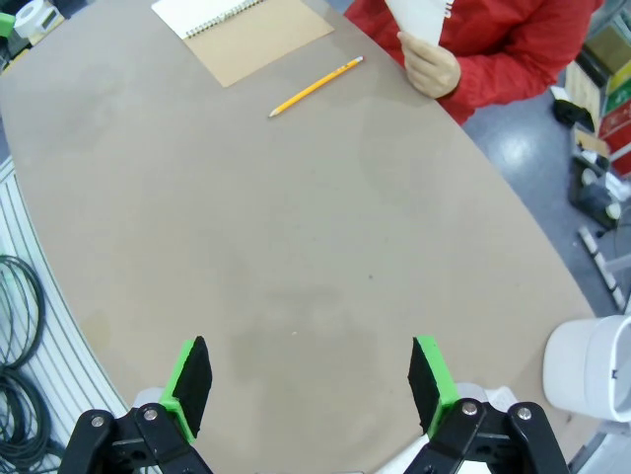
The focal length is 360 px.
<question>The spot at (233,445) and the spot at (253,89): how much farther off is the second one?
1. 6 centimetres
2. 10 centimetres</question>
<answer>2.</answer>
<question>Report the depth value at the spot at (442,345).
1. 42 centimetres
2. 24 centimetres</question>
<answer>1.</answer>
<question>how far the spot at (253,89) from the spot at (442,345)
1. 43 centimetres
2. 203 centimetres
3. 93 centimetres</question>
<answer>1.</answer>
